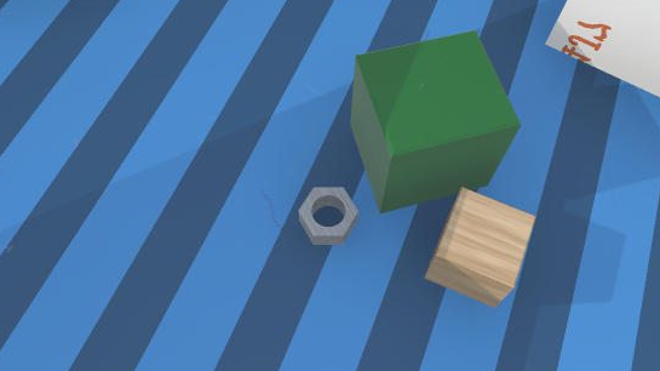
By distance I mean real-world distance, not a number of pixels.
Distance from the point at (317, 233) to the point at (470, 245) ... 1.8 in
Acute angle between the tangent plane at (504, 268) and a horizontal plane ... 0 degrees
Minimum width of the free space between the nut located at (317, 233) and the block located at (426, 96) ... 0.3 in
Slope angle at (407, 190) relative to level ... 90 degrees
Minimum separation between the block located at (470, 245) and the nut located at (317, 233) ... 1.0 in
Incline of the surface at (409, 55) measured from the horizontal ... 0 degrees
